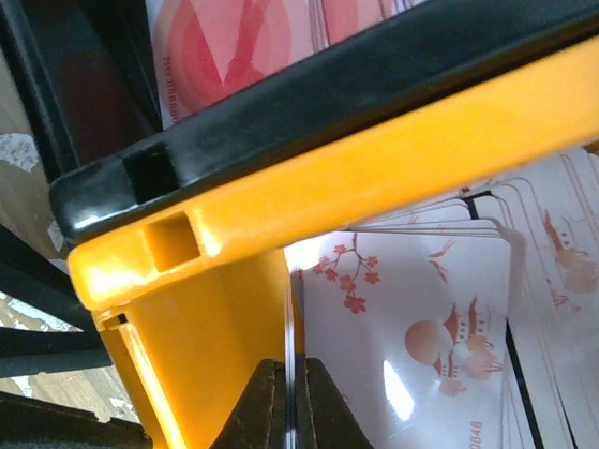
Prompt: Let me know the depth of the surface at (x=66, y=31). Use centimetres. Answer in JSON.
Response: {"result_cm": 10.8}

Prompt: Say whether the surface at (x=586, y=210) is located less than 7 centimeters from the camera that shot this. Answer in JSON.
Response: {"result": false}

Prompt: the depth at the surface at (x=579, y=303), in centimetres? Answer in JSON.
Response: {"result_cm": 10.5}

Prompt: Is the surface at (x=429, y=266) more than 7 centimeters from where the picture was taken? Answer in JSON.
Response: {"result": true}

